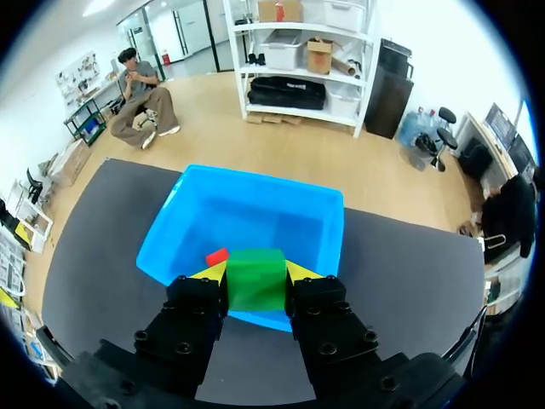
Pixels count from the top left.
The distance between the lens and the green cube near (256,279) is 0.09 m.
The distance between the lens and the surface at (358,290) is 0.21 m.
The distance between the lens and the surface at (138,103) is 1.35 m.
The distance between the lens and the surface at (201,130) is 1.67 m.
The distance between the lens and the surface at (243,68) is 1.21 m.
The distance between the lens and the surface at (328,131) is 1.51 m.
